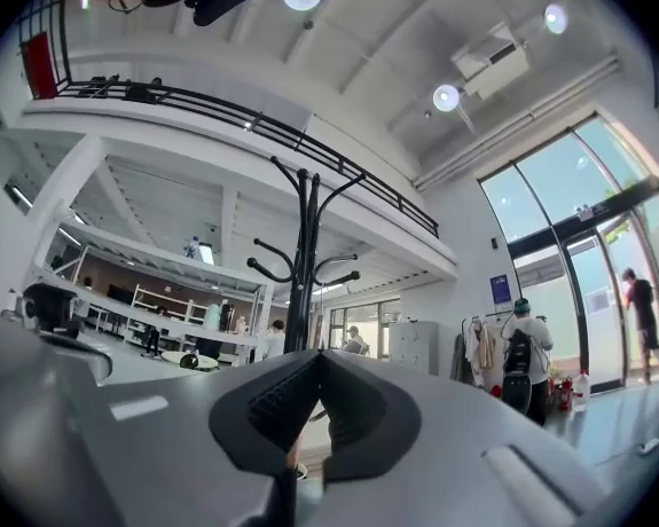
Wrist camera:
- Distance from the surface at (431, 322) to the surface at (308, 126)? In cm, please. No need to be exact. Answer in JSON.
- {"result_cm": 394}
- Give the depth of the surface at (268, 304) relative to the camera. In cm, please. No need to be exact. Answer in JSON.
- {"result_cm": 110}
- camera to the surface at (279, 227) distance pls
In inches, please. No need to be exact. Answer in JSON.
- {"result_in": 88}
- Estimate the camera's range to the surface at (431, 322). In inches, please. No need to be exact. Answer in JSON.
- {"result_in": 108}
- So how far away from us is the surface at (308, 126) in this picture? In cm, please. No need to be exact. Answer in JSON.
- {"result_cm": 239}
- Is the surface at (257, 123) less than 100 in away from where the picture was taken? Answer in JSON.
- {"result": true}
